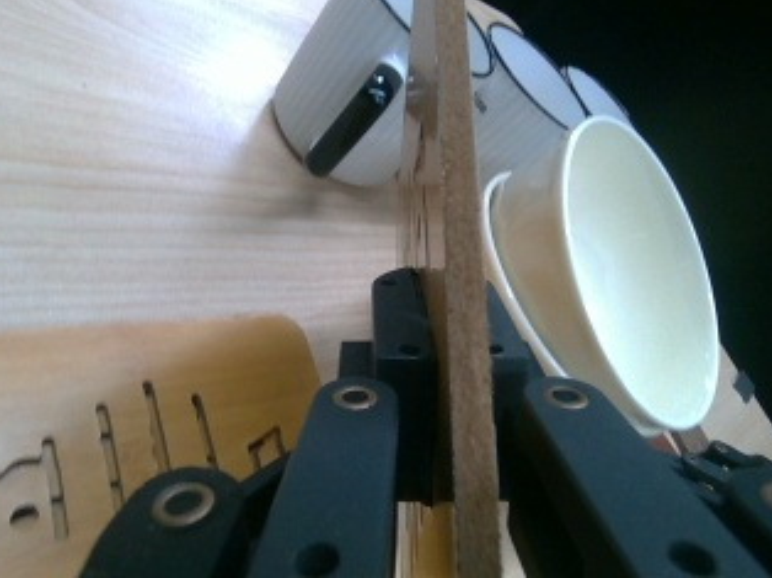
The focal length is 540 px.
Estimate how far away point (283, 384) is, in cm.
20.7
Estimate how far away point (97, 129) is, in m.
0.225
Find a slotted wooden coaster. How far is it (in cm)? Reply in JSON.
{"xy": [13, 426], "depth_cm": 14.9}
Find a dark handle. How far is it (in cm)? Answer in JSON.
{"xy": [379, 89], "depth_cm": 22.0}
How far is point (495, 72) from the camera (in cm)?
28.4
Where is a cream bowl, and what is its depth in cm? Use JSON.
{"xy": [554, 239], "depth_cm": 16.7}
